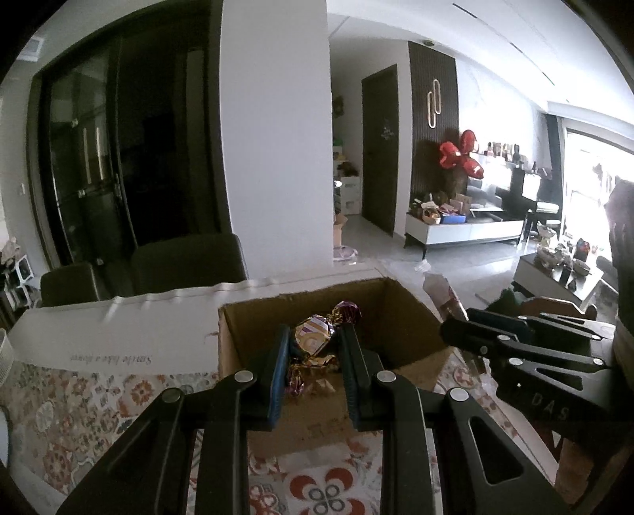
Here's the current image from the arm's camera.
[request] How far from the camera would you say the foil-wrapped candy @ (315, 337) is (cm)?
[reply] 11.1
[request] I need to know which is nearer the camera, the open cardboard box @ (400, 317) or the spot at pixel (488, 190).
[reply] open cardboard box @ (400, 317)
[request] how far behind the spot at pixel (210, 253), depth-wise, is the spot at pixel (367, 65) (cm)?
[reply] 171.9
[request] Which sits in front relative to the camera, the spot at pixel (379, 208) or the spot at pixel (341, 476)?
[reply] spot at pixel (341, 476)
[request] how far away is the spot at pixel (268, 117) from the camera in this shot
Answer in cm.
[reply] 106.1
